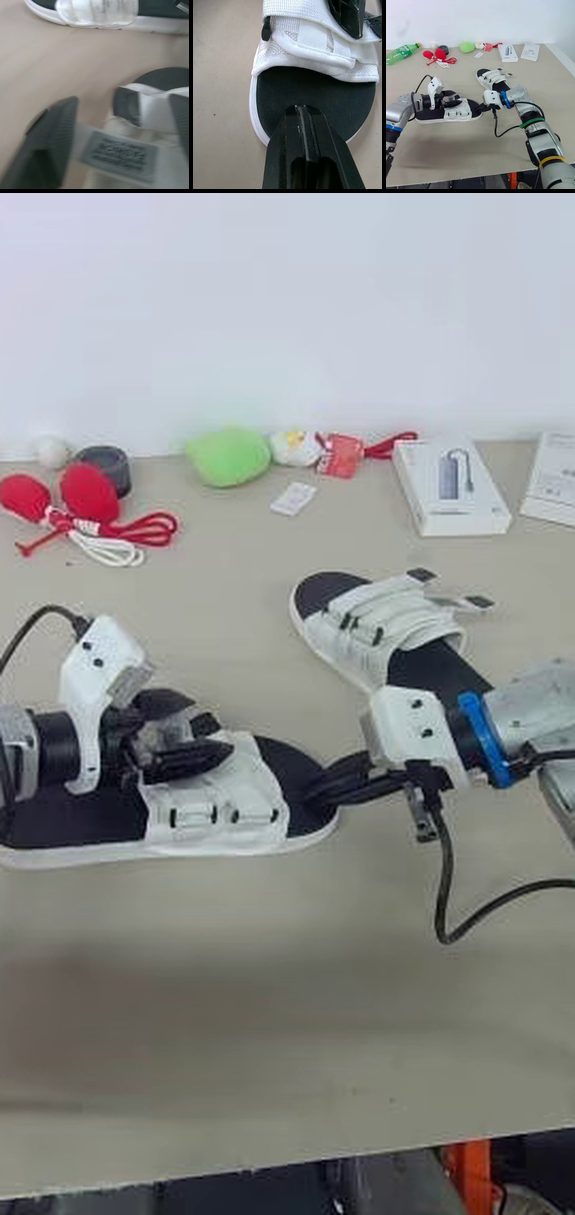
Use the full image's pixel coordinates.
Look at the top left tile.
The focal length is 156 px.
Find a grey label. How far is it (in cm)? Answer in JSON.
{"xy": [118, 151], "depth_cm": 8.2}
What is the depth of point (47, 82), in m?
0.149
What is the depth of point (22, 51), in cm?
17.2
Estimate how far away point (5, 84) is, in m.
0.142
